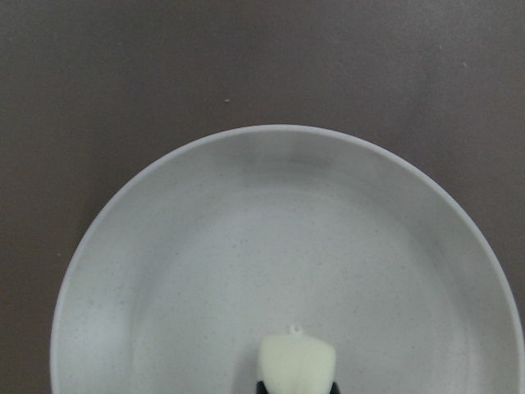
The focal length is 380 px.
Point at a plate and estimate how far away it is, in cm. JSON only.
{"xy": [261, 229], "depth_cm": 18.6}
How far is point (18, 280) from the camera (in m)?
0.201
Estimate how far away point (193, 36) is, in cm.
20.0
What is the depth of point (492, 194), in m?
0.180
